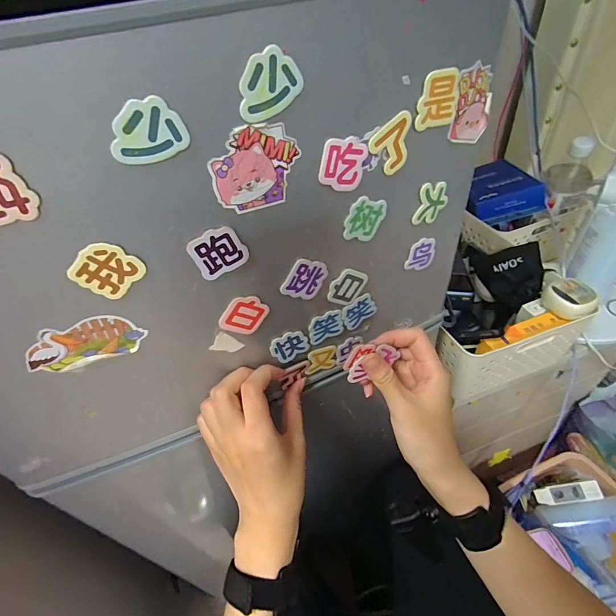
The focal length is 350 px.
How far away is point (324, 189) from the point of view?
0.773 ft

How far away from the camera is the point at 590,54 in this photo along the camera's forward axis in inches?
27.49

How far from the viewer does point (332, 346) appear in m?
0.341

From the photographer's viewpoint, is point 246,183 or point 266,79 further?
point 246,183

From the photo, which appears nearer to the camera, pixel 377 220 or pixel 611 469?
pixel 377 220

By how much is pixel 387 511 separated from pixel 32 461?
0.497 metres

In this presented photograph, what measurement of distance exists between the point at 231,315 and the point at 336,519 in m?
0.466

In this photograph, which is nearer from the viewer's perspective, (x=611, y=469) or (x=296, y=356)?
(x=296, y=356)

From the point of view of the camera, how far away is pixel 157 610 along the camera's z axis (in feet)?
1.591

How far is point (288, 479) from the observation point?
290 millimetres

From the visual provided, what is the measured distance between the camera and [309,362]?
0.336 meters

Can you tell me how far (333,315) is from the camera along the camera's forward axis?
0.310m

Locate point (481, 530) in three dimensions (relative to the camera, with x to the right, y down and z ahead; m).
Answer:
(0.145, 0.187, 0.295)

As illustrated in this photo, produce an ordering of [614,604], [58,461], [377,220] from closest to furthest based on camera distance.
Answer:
1. [377,220]
2. [58,461]
3. [614,604]

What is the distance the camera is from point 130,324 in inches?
9.41

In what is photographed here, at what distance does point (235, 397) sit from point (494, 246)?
535 mm

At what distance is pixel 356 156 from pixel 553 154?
811 millimetres

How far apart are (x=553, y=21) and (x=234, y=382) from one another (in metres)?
0.930

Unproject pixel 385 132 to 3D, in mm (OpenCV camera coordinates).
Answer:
(49, -112, 226)

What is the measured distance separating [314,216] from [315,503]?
50.0 centimetres

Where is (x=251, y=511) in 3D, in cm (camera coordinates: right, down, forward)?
(-4.7, 16.7, 29.0)

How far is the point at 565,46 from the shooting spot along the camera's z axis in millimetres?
699

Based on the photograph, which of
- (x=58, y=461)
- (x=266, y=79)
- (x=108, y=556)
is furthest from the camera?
(x=108, y=556)
